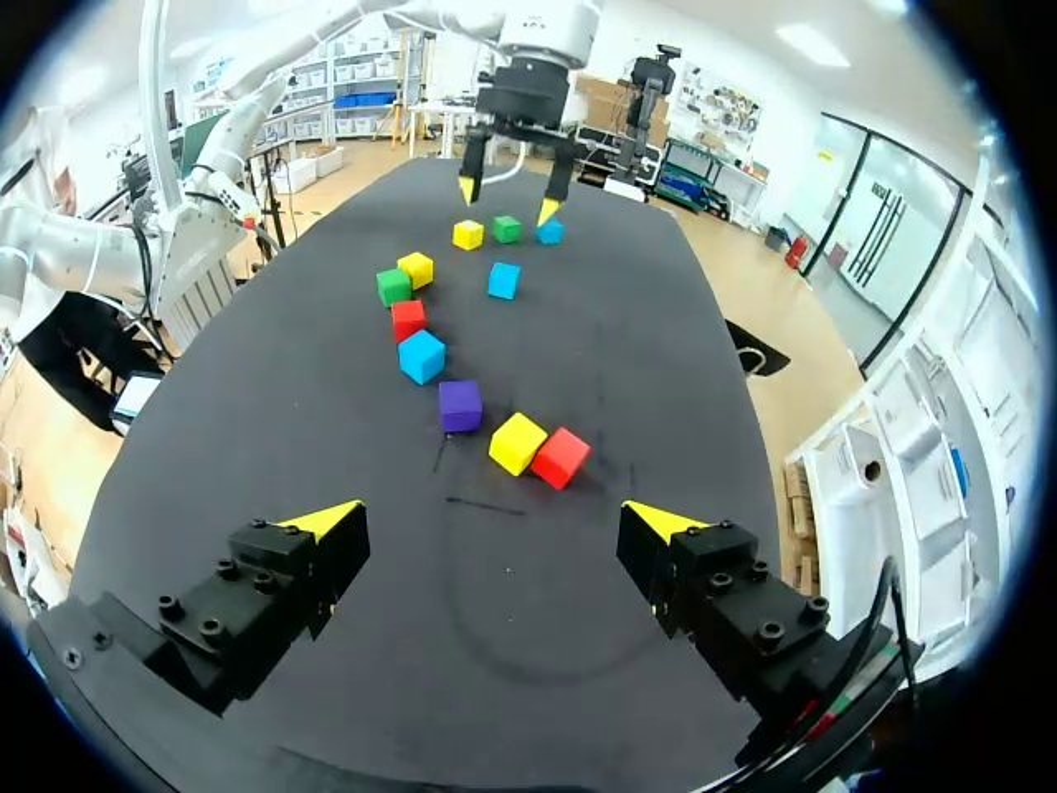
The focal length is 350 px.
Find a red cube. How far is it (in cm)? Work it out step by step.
Location: (559, 458)
Edge pixels: (544, 479), (576, 436)
Apparent span = sqrt((576 - 544)^2 + (479 - 436)^2) = 54 px
Real span ≈ 4.1 cm
Distance = focal length * real span / apparent span = 350 * 4.1 / 54 = 26.6 cm
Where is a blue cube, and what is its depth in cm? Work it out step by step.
Location: (420, 351)
Edge pixels: (406, 340), (438, 372)
Apparent span = sqrt((438 - 406)^2 + (372 - 340)^2) = 45 px
Real span ≈ 3.9 cm
Distance = focal length * real span / apparent span = 350 * 3.9 / 45 = 30.3 cm
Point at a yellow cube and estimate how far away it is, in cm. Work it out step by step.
Location: (519, 438)
Edge pixels: (499, 465), (532, 421)
Apparent span = sqrt((532 - 499)^2 + (465 - 421)^2) = 55 px
Real span ≈ 4.2 cm
Distance = focal length * real span / apparent span = 350 * 4.2 / 55 = 26.7 cm
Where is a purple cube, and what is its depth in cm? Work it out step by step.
Location: (459, 395)
Edge pixels: (461, 382), (461, 432)
Apparent span = 432 - 382 = 50 px
Real span ≈ 3.9 cm
Distance = focal length * real span / apparent span = 350 * 3.9 / 50 = 27.3 cm
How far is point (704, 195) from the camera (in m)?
3.201
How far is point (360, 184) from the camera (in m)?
2.353
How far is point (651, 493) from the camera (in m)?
0.268
